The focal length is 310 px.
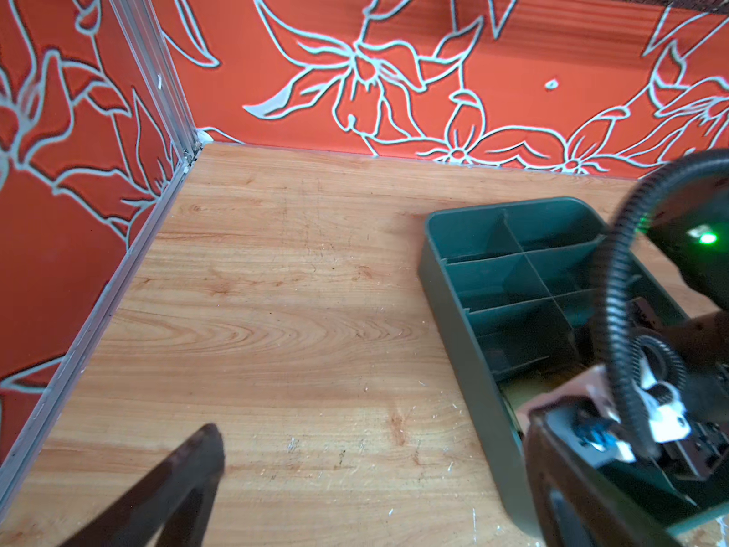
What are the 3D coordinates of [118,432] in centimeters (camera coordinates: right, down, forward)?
(-23.0, 13.8, 29.4)

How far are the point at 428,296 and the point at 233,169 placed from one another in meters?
0.376

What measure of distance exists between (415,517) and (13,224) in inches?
18.12

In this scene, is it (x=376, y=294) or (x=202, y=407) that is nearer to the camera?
(x=202, y=407)

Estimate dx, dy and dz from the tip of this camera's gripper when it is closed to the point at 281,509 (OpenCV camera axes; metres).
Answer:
(-0.073, 0.142, 0.175)

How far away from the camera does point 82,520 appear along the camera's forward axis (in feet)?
0.851

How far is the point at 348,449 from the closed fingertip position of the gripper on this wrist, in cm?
23.1

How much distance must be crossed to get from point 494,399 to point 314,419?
0.172 m

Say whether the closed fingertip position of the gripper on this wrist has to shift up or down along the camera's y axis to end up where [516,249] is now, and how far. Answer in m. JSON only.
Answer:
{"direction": "up", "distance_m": 0.077}

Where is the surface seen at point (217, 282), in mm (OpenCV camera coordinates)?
(-185, 10, 390)

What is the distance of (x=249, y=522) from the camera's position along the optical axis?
0.869 feet

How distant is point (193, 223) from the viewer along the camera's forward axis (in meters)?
0.441

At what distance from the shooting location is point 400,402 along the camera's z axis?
326 mm

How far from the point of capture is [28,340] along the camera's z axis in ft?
1.080

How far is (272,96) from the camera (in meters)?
0.512

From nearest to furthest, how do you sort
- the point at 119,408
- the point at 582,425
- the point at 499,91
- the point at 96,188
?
the point at 582,425 < the point at 119,408 < the point at 96,188 < the point at 499,91

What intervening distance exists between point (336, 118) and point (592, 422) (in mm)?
527

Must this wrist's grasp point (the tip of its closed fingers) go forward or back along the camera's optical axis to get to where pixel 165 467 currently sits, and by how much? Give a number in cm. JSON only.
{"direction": "back", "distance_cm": 1.9}

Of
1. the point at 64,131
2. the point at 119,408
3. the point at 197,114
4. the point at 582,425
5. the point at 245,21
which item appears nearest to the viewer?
the point at 582,425

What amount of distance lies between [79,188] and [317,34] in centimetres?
36.7

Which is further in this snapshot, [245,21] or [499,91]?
[499,91]

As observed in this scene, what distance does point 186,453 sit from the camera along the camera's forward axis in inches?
3.20

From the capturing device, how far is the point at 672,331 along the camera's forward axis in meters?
0.196

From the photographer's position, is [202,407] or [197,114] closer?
[202,407]

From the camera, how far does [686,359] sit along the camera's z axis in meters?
0.183

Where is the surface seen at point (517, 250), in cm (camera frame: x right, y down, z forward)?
(18.9, -2.8, 37.4)

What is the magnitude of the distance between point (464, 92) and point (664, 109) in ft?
1.157
